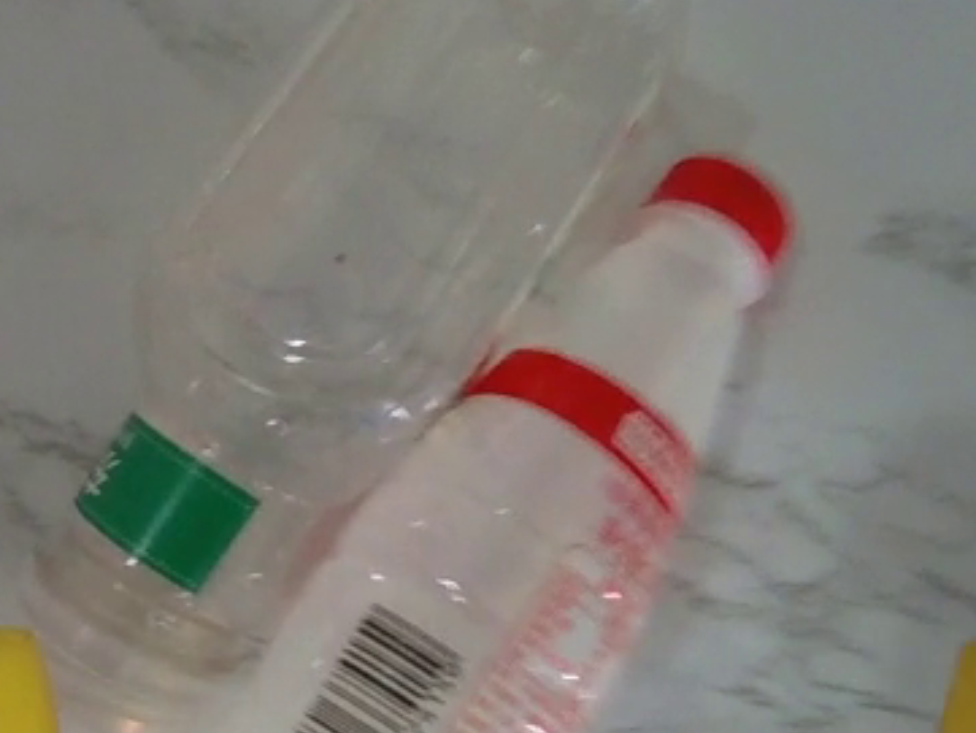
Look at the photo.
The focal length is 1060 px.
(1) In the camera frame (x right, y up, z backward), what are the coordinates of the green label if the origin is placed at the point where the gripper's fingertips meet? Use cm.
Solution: -5.3, 0.6, -7.8
